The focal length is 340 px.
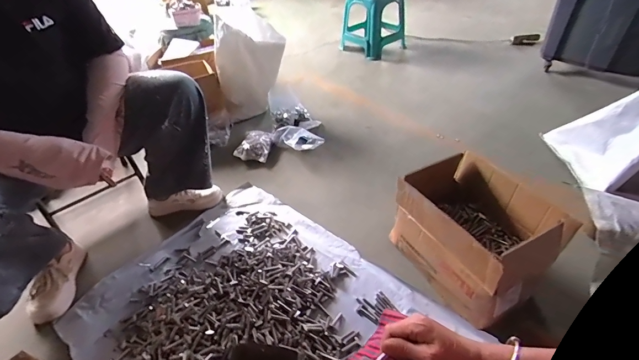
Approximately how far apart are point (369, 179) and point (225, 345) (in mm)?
768

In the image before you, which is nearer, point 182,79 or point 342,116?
point 182,79

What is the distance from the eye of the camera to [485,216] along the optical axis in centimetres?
93.3

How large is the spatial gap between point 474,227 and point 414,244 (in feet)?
0.607

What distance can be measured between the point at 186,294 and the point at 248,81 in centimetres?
114.8

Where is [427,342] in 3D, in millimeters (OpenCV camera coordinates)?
(132, 199, 412)

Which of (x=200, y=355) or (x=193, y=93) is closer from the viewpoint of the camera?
(x=200, y=355)

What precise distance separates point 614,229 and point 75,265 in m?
1.572

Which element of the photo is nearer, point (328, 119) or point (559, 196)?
point (559, 196)

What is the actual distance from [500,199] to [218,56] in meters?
1.377

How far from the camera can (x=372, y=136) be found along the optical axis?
1.631 metres

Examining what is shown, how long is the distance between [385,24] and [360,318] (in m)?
2.335

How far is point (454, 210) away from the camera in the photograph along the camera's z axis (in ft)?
3.192

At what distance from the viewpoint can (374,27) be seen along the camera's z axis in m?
2.253

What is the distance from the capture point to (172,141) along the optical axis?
103.8 cm

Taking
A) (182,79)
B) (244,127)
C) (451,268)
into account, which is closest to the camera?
(451,268)

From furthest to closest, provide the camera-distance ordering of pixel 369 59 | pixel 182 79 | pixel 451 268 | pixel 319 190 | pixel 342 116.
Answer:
pixel 369 59
pixel 342 116
pixel 319 190
pixel 182 79
pixel 451 268

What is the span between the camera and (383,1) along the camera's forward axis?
2.230 m

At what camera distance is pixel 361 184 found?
4.240ft

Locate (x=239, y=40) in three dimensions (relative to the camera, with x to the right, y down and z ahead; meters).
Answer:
(-0.362, -0.634, 1.522)

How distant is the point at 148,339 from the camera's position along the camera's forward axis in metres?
0.824

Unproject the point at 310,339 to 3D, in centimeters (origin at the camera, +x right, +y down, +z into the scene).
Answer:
(-2.1, 38.2, 80.5)

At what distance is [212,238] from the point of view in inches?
44.52
